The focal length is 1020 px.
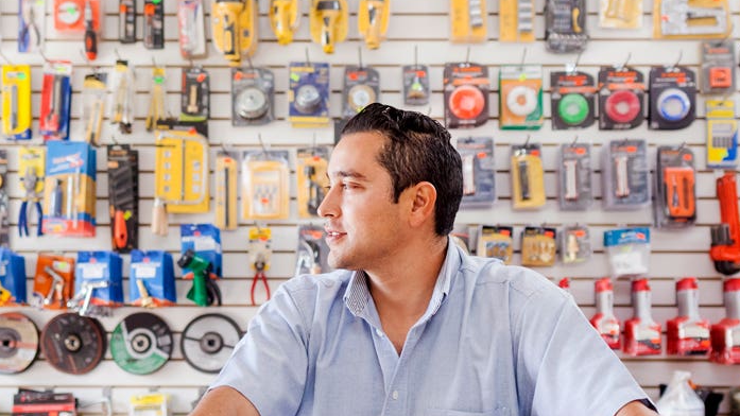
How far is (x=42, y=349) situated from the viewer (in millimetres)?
3895

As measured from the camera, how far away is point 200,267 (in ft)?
12.5

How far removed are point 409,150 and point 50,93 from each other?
2042 mm

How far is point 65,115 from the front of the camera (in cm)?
398

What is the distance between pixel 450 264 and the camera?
2320 mm

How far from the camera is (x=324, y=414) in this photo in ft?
7.31

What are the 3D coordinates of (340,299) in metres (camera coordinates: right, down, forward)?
(-0.07, 0.21, 2.32)

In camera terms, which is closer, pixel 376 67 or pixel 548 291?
pixel 548 291

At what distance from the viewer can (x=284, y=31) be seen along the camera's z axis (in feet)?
13.0

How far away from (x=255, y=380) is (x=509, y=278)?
2.01ft

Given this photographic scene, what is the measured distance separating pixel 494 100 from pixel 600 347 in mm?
2050

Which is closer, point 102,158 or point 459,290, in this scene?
point 459,290

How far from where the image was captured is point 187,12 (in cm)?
398

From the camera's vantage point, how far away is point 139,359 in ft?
12.7

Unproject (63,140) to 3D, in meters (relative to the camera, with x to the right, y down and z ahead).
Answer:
(-1.19, -0.26, 3.97)

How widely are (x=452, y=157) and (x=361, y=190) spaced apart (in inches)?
11.1

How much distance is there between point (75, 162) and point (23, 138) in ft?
0.96

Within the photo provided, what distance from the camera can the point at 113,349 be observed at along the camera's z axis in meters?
3.88

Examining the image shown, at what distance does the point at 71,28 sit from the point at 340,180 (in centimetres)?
201

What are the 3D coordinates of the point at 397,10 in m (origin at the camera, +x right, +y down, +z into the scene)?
(0.11, -0.78, 4.10)

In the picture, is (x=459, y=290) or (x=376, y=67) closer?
(x=459, y=290)
